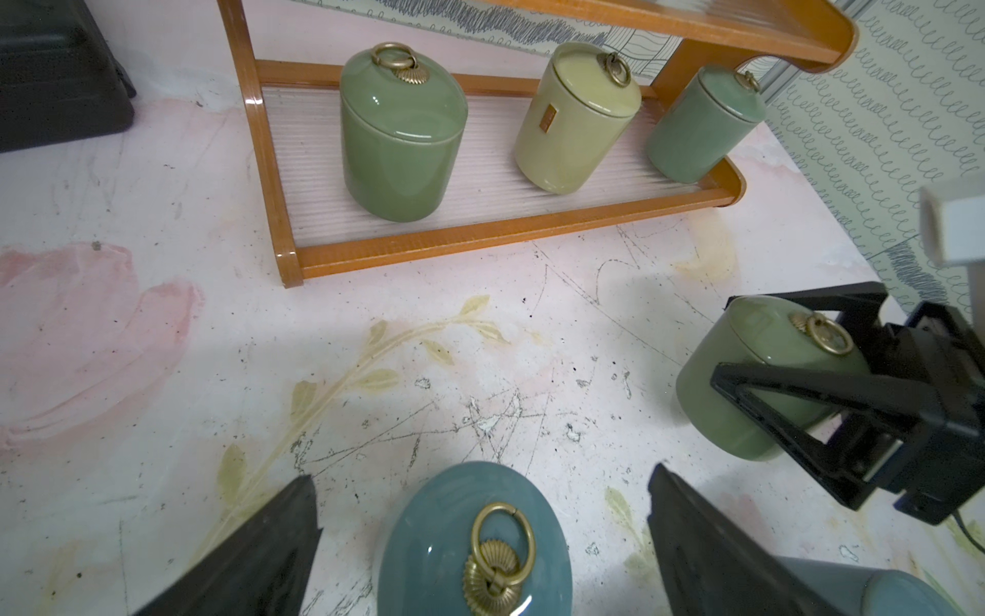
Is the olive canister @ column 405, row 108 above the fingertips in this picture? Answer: yes
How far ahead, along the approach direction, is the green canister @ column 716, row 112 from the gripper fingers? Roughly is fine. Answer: 313 millimetres
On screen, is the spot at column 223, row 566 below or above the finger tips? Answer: below
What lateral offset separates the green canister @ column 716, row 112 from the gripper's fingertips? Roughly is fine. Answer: 225 millimetres to the right
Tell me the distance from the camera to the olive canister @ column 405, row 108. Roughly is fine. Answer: 190 millimetres
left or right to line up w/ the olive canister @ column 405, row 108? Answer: left
